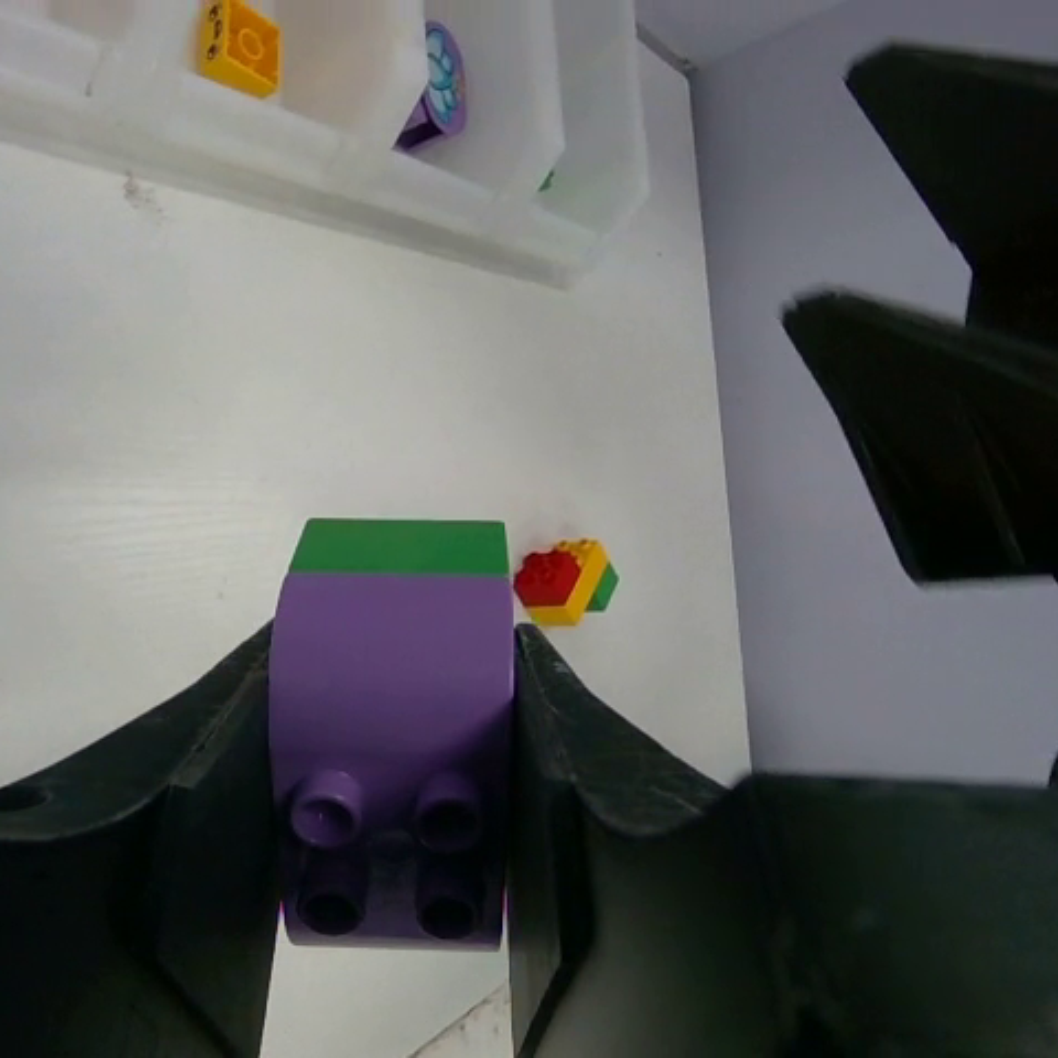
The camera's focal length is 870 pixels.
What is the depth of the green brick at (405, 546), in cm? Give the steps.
Real span ≈ 3.0 cm
Opposite edges: (299, 543), (506, 550)
Span in pixels = √((506 - 299)² + (550 - 543)²) = 207 px
Depth = focal length · real span / span in pixels = 870 · 3.0 / 207 = 12.6 cm
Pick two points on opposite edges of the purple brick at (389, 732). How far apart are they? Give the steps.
Real span ≈ 5.2 cm
Opposite edges: (385, 943), (393, 575)
Span in pixels = √((393 - 385)² + (943 - 575)²) = 368 px
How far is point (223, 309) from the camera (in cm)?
39.7
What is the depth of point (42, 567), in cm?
32.7
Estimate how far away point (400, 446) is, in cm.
48.3
